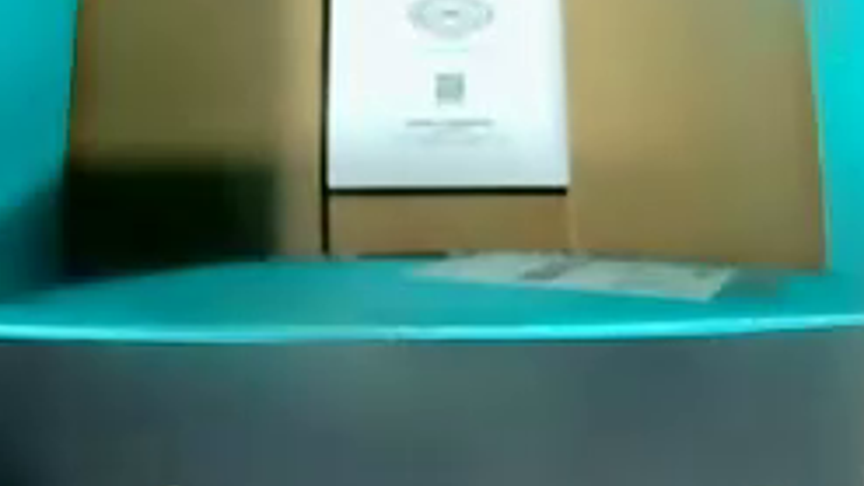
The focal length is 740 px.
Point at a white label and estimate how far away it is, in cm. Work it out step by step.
Position in the image: (449, 103)
Opposite edges: (330, 31), (561, 31)
Span in the image = 561 - 330 = 231 px
True span ≈ 11.2 cm
Depth = focal length · true span / span in the image = 740 · 11.2 / 231 = 35.9 cm
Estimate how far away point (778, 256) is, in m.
0.34
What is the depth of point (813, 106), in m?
0.34
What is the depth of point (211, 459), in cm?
34.7
